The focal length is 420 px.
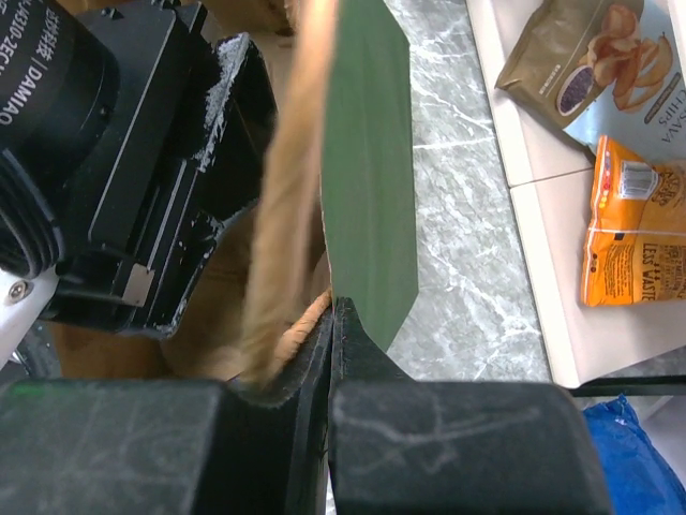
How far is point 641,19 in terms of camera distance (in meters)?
0.44

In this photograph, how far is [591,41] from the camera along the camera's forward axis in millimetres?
425

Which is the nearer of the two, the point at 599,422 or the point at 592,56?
the point at 599,422

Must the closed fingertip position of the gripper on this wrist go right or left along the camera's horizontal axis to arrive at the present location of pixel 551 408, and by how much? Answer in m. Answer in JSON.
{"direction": "right", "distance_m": 0.021}

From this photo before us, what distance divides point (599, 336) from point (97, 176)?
1.675ft

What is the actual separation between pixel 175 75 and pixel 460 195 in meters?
0.39

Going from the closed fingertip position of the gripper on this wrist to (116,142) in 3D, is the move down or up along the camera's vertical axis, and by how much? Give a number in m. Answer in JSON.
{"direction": "up", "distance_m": 0.045}

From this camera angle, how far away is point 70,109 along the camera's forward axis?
93mm

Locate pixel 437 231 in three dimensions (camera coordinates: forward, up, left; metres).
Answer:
(0.453, 0.026, -0.093)

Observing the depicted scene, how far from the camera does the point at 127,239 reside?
0.326 feet

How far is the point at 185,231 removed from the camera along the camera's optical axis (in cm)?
11.5

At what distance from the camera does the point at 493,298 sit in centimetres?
46.6

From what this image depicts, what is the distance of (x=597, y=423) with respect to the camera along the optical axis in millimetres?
366

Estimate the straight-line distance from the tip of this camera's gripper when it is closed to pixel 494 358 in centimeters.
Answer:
36.8

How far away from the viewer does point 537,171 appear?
0.46 metres

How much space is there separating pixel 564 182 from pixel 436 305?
196 millimetres

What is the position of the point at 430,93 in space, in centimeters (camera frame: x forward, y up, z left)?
(45.6, 17.4, -8.6)

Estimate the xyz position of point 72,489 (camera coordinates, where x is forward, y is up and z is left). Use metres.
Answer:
(0.029, -0.016, 0.020)

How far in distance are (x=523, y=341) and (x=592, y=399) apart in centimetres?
10.3

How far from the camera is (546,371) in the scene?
0.48 meters

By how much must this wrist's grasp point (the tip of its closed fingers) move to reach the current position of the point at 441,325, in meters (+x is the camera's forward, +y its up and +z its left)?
(0.302, -0.057, -0.101)

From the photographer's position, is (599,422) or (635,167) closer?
(599,422)

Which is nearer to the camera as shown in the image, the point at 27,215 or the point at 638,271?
the point at 27,215

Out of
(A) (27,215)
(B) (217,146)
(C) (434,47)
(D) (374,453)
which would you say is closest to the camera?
(D) (374,453)

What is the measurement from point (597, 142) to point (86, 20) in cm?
46.5

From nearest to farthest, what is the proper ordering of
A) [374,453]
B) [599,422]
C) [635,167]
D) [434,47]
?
[374,453] < [599,422] < [635,167] < [434,47]

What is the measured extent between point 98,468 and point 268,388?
0.146 ft
